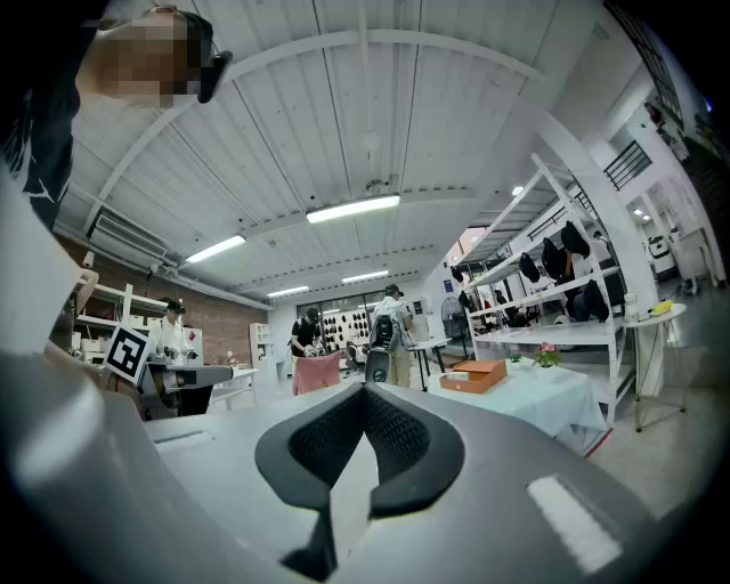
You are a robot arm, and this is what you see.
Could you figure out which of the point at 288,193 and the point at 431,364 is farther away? point at 431,364
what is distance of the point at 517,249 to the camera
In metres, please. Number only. 5.59
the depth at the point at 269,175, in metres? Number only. 1.66
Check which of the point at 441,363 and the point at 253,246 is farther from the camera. point at 253,246
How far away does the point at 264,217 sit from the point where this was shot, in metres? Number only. 2.28
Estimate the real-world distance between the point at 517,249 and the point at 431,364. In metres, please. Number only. 6.12
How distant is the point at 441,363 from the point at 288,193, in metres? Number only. 3.10
